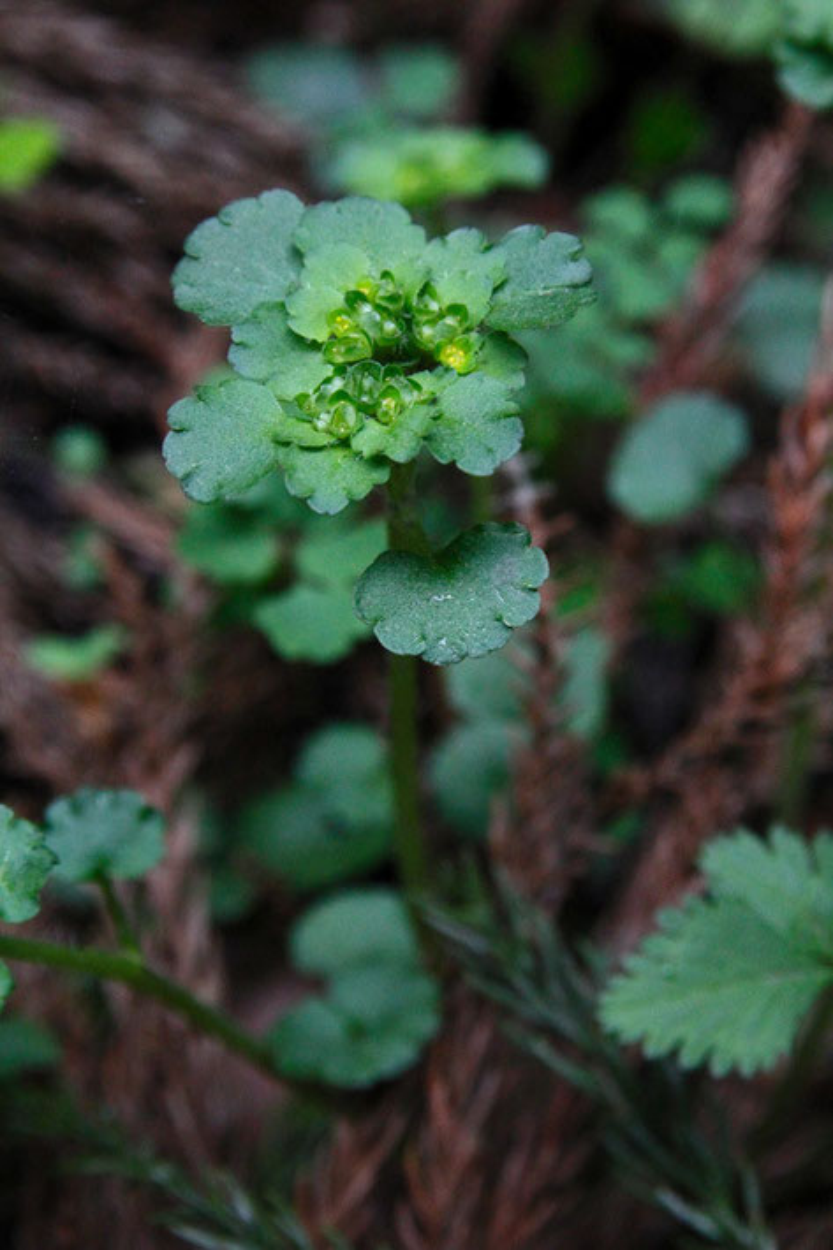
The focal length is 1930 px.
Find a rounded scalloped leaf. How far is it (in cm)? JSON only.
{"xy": [455, 594], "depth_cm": 15.3}
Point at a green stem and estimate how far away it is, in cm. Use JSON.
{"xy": [405, 699], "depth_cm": 18.2}
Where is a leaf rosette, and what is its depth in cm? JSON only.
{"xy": [360, 345], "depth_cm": 15.8}
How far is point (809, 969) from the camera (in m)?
0.17
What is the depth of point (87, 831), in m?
0.17
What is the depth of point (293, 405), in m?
0.16
